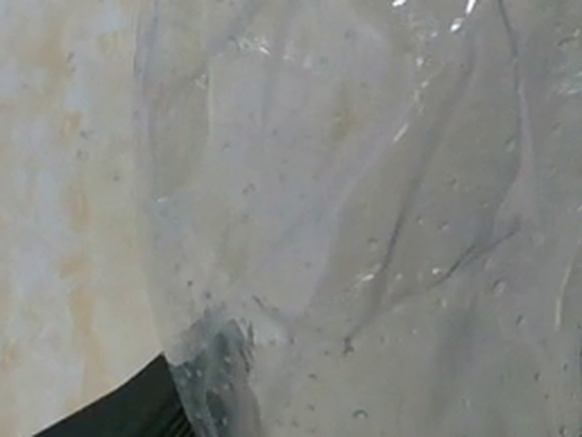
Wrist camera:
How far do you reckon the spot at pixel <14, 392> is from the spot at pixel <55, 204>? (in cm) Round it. The distance separating the spot at pixel <14, 392> and the spot at pixel <55, 204> is roughly 6 cm.
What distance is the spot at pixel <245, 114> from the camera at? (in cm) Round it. The range from the camera to the spot at pixel <245, 114> is 8 cm.
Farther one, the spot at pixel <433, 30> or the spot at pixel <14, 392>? In terms of distance to the camera, between the spot at pixel <433, 30> and the spot at pixel <14, 392> the larger belongs to the spot at pixel <14, 392>.
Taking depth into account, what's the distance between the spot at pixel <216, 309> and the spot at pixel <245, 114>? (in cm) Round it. From the spot at pixel <216, 309> to the spot at pixel <245, 114> it is 2 cm.
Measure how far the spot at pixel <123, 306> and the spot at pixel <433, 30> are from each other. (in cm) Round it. Measured point to point, the spot at pixel <123, 306> and the spot at pixel <433, 30> are 24 cm apart.
